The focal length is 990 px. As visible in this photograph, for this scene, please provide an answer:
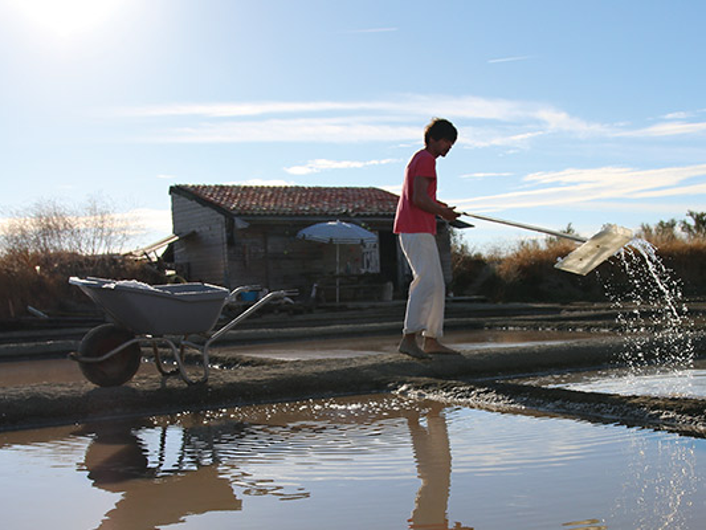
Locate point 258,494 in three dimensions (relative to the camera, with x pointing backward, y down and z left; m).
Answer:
(-3.19, 0.73, 0.30)

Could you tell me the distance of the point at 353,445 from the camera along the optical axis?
3981 mm

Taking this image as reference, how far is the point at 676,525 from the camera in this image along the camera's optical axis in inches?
99.8

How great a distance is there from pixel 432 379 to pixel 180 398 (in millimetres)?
1420

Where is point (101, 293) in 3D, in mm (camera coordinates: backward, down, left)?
(-5325, 150, 1317)

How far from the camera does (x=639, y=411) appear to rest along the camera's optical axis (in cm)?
430

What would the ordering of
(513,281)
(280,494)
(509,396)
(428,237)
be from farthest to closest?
(513,281) > (428,237) > (509,396) > (280,494)

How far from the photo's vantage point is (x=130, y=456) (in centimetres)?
401

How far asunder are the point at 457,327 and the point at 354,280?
37.4 feet

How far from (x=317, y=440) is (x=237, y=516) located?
1231 millimetres

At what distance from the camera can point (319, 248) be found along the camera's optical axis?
23.9 meters

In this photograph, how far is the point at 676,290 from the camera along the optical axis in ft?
73.4

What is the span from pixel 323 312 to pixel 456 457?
49.5 feet

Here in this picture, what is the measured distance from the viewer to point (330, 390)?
228 inches

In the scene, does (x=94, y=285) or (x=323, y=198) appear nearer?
(x=94, y=285)

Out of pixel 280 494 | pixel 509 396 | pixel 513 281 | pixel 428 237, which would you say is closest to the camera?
pixel 280 494

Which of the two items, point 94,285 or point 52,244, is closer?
point 94,285

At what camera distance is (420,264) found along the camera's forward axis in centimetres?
646

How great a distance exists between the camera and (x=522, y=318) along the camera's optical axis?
1322 centimetres

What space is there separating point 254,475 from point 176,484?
10.6 inches

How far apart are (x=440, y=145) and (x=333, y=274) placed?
1604cm

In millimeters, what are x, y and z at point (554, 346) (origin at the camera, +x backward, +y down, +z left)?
(-7167, 599, -1479)

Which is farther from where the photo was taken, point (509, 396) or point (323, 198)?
point (323, 198)
